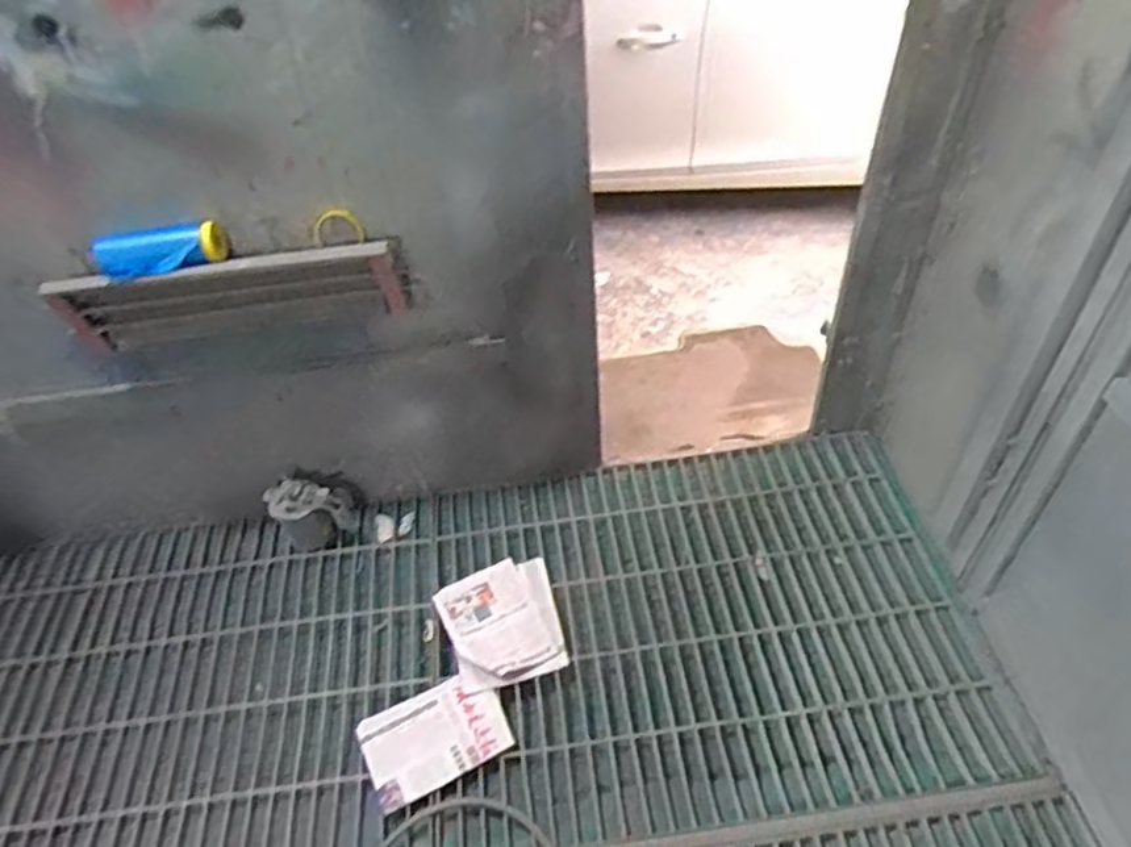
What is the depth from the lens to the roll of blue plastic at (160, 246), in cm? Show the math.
Edge pixels: (92, 263), (229, 241)
Real size across the line of sight ≈ 25.6 cm
Apparent size = √((229 − 92)² + (263 − 241)²) = 139 px
Focal length ≈ 770 px
Depth = focal length × real size ÷ apparent size = 770 × 25.6 ÷ 139 = 141.8 cm
